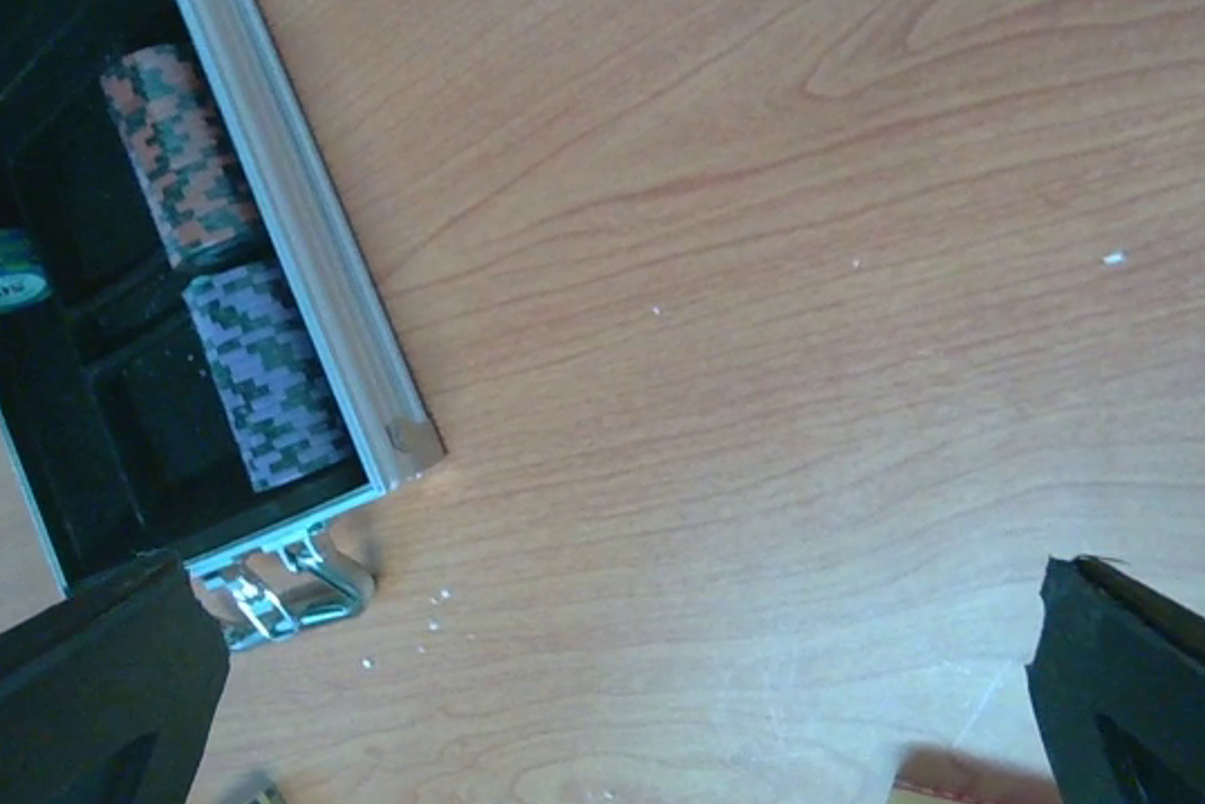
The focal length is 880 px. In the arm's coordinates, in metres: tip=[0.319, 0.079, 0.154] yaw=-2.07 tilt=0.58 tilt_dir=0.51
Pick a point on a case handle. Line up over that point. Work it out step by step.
Case handle: pixel (339, 590)
Going straight down, the gripper lands at: (903, 352)
Offset right in the image ~ -0.183 m
Offset up in the image ~ -0.105 m
Image right, in the arm's axes = (cos(yaw), sin(yaw)) = (cos(-2.07), sin(-2.07)) = (-0.479, -0.878)
Image up, in the arm's axes = (-sin(yaw), cos(yaw)) = (0.878, -0.479)
Move = offset right * image right + offset up * image up = -0.183 * (-0.479, -0.878) + (-0.105) * (0.878, -0.479) = (-0.005, 0.211) m
Goal = tip + move = (0.319, 0.079) + (-0.005, 0.211) = (0.314, 0.290) m
Length of the move = sqrt((-0.005)**2 + 0.211**2) = 0.211 m
Lined up before the move (within 0.02 m)? 0.211 >= 0.02, so no
